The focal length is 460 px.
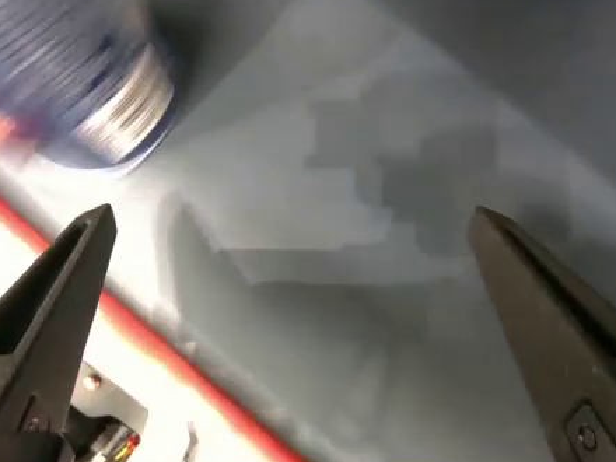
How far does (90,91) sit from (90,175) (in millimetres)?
64

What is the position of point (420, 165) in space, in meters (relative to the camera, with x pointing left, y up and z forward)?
(-0.043, 0.025, 0.186)

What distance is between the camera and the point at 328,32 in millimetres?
188

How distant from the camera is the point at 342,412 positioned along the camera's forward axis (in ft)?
0.569

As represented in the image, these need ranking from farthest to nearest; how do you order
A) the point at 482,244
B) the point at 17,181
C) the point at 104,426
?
the point at 104,426
the point at 17,181
the point at 482,244

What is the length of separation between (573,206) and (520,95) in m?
0.047

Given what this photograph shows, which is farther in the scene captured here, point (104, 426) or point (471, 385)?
point (104, 426)

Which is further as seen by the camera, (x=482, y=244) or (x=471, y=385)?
(x=471, y=385)

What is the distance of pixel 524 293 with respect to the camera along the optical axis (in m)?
0.110

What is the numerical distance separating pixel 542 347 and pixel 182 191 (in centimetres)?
12.7

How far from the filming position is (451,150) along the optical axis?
0.188 m

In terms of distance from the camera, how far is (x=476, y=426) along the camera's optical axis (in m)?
0.178

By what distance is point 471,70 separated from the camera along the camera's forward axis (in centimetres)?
19.2

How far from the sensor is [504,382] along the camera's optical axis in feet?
0.592

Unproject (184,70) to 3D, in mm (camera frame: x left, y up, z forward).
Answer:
(49, 63, 181)

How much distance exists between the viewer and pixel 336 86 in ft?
0.611

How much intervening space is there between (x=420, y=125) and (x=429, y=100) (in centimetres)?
1.1

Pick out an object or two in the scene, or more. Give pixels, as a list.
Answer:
- can (48, 69)
